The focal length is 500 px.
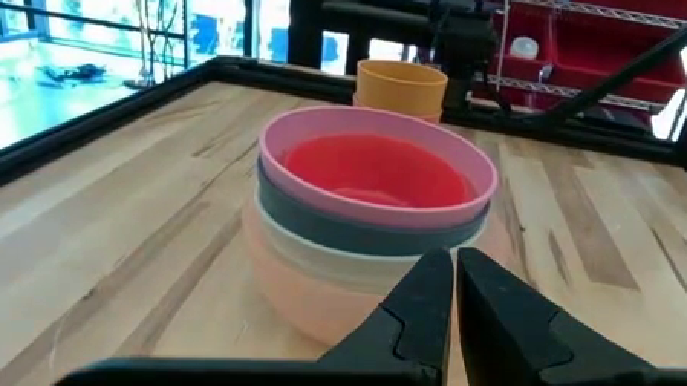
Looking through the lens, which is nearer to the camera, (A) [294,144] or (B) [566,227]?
(A) [294,144]

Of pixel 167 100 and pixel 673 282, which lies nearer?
pixel 673 282

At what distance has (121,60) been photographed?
12.085ft

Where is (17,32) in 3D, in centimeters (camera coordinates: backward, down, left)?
(-362.7, -109.2, 220.1)

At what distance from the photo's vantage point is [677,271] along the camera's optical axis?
40.4cm

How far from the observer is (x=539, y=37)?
2.124 meters

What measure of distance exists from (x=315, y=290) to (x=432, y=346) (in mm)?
212

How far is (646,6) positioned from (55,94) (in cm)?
319.3

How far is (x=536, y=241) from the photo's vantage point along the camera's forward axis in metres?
0.434

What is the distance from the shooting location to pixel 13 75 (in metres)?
3.300

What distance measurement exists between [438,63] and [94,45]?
3618mm

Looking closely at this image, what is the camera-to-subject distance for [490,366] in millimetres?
75

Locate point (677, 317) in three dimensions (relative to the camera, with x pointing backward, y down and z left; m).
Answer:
(-0.348, 0.095, -0.253)

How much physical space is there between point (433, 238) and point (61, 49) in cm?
411.0

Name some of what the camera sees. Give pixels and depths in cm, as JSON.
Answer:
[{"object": "bowls", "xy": [369, 216], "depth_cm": 24.9}]

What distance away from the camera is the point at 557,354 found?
5.9cm

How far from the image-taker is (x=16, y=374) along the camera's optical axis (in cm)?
27.5

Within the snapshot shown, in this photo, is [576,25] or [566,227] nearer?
[566,227]
